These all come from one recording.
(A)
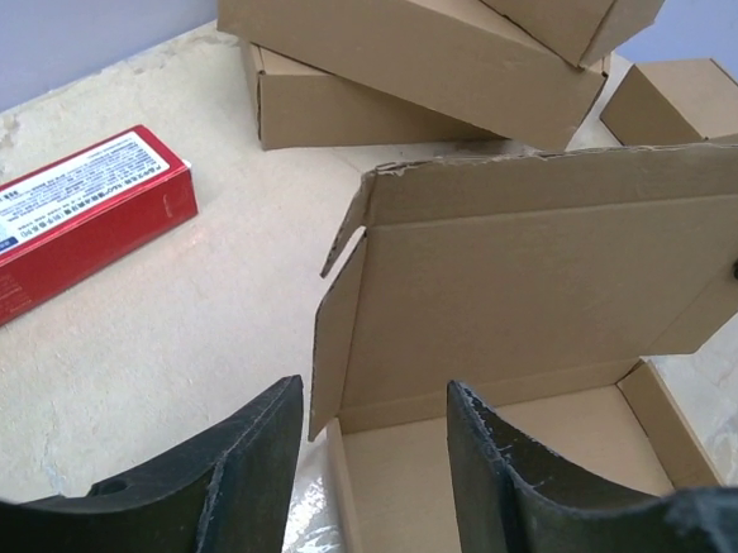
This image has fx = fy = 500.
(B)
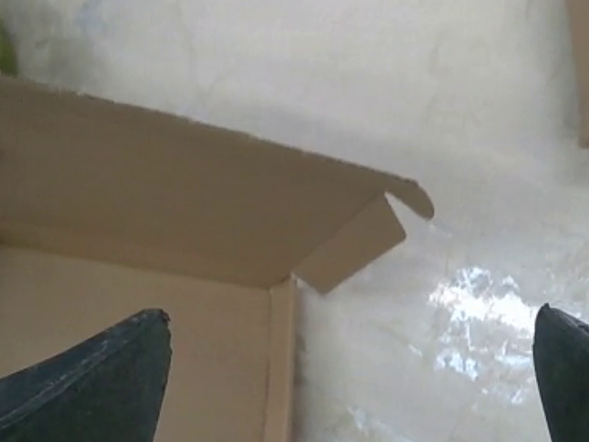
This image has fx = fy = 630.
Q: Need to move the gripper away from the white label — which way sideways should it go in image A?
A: Right
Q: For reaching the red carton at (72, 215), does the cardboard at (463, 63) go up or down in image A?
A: Down
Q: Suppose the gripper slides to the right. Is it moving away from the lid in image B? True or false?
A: True
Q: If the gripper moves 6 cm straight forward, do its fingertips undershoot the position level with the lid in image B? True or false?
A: True
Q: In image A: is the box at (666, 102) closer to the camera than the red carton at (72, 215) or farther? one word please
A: Farther
